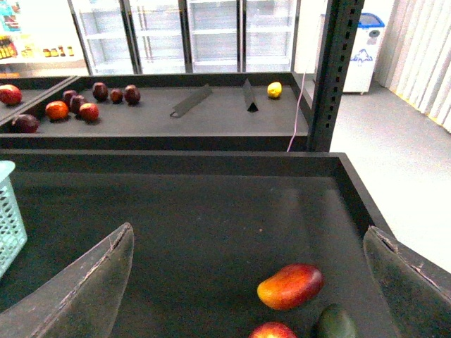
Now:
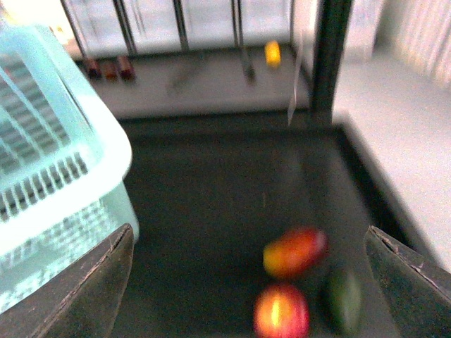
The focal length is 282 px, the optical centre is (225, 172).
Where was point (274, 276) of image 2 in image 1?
[268, 307]
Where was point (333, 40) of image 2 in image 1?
[333, 80]
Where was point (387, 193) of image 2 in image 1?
[382, 230]
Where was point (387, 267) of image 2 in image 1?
on the gripper
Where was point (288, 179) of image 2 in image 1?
[285, 210]
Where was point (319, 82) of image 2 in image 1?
[318, 117]
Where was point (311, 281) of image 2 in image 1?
[304, 316]
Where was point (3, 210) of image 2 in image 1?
hidden
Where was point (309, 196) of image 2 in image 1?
[304, 228]
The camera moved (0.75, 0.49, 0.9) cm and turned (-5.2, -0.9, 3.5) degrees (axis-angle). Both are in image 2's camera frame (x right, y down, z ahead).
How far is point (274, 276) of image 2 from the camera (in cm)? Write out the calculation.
Same point in image 1: (268, 307)
Lens distortion: small
Corrected for the turn = (268, 307) rotated by (5.2, 0.9, -3.5) degrees = (278, 274)
Disparity in x = 278 - 274 = 4 px, too small to triangulate
Depth by eye ≈ 48.9 cm
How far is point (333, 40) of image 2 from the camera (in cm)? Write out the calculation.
Same point in image 1: (333, 80)
Lens distortion: small
Corrected for the turn = (333, 80) rotated by (5.2, 0.9, -3.5) degrees = (335, 43)
Disparity in y = 43 - 40 = 3 px, too small to triangulate
Depth by eye ≈ 66.3 cm
